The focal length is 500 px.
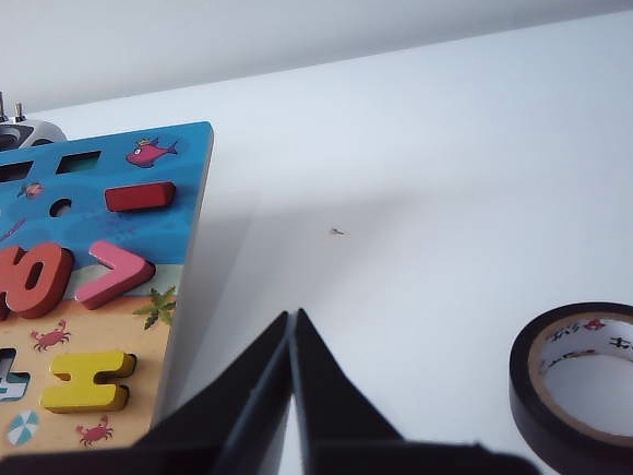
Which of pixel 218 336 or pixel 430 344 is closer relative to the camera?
pixel 430 344

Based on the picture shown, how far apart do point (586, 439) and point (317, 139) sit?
0.925ft

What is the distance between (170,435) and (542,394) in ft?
0.40

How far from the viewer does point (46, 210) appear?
27.0 centimetres

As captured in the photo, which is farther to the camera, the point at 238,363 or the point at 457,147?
the point at 457,147

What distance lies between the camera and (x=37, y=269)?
241 mm

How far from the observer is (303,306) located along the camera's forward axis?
9.45 inches

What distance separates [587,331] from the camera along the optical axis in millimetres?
177

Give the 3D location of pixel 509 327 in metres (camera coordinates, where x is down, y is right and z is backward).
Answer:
(0.037, 0.079, -0.203)

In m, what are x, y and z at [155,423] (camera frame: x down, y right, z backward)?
(0.072, -0.062, -0.193)

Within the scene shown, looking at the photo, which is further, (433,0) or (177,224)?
(433,0)

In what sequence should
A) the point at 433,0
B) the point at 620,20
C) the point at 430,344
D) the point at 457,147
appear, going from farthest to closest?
the point at 433,0
the point at 620,20
the point at 457,147
the point at 430,344

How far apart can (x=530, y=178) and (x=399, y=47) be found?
291 mm

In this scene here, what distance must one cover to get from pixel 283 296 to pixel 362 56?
0.36 metres

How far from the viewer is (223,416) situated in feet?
0.29

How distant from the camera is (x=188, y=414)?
90 millimetres

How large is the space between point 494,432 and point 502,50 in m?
0.36

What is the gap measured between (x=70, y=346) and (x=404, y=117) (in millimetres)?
270

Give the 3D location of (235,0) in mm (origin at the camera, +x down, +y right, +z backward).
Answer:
(-241, -83, -509)

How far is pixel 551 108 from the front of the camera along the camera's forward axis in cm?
33.1

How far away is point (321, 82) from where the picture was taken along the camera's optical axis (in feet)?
1.55

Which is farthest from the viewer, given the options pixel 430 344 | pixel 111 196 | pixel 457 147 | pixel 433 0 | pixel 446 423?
pixel 433 0

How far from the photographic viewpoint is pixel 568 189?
262mm
